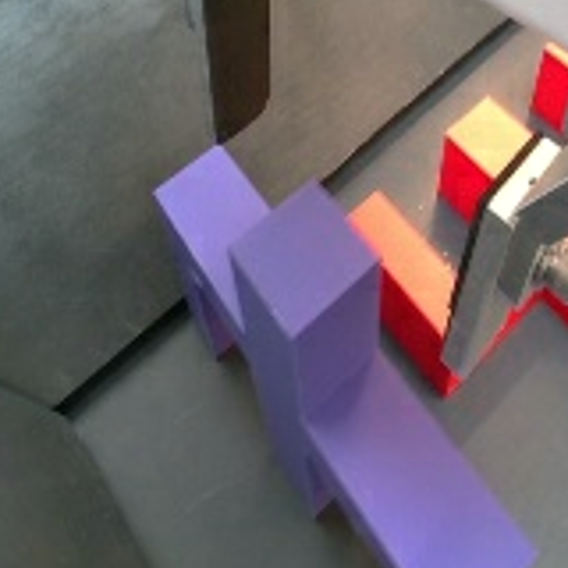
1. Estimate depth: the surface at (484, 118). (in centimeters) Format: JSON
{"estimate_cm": 26.7}
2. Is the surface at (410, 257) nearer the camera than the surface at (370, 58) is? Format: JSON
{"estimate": true}
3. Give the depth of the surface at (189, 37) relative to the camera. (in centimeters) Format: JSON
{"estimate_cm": 26.4}
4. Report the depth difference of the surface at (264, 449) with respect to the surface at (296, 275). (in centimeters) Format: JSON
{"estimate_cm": 8.8}
